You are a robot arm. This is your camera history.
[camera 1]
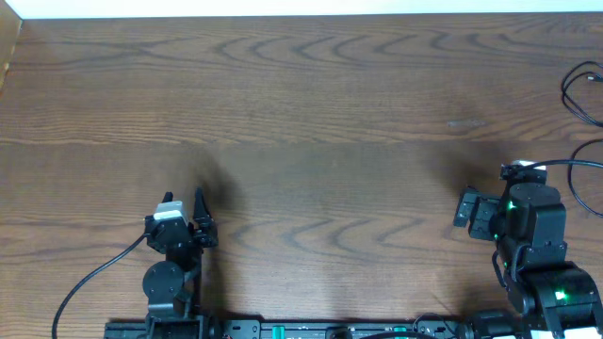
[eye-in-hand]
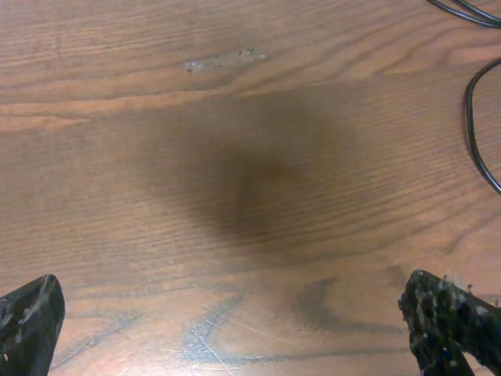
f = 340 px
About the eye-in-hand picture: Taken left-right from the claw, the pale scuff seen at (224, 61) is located 4 mm left.
